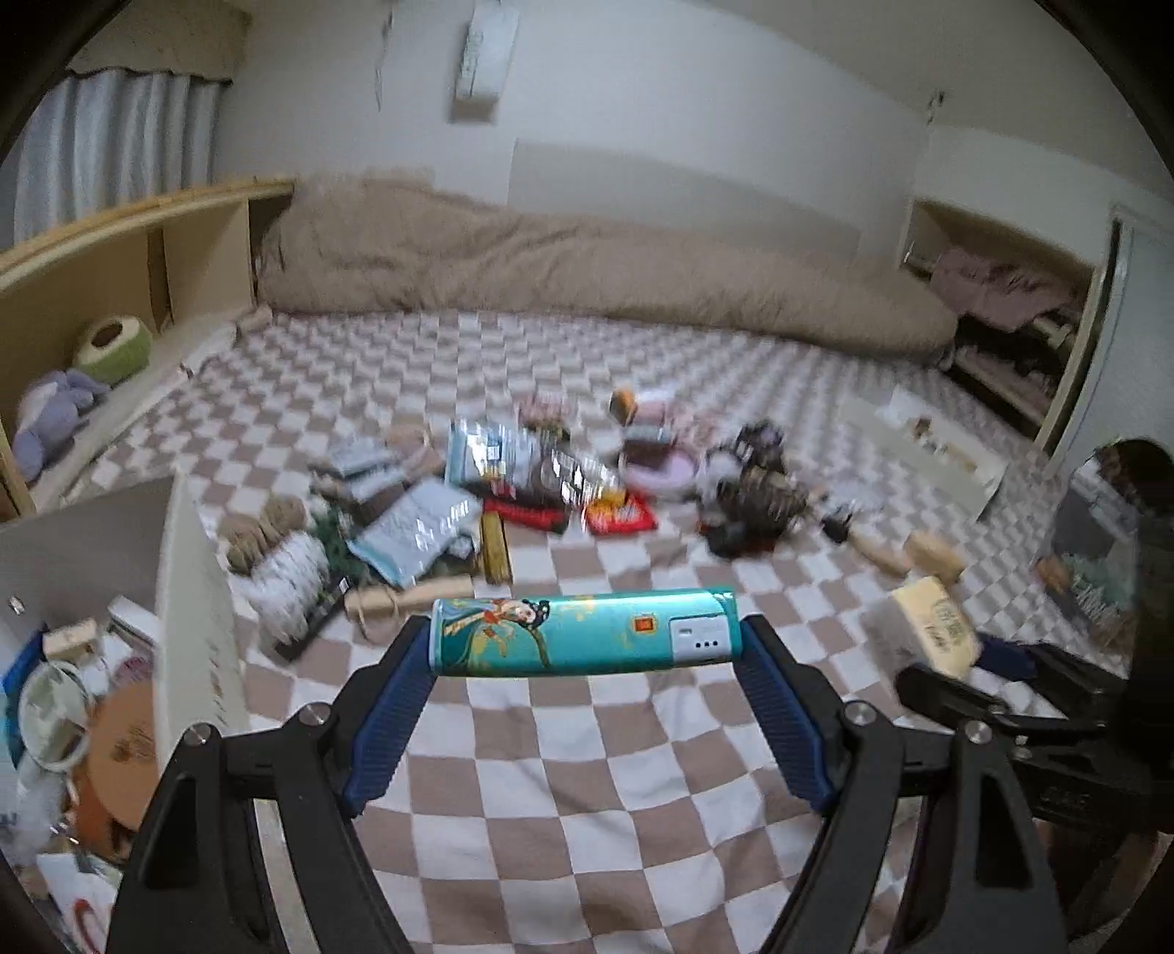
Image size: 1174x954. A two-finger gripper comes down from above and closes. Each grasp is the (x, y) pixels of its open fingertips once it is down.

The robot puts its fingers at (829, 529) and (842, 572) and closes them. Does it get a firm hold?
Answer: No

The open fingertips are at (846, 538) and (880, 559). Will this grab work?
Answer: No

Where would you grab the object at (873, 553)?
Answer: [[809, 525], [858, 522]]

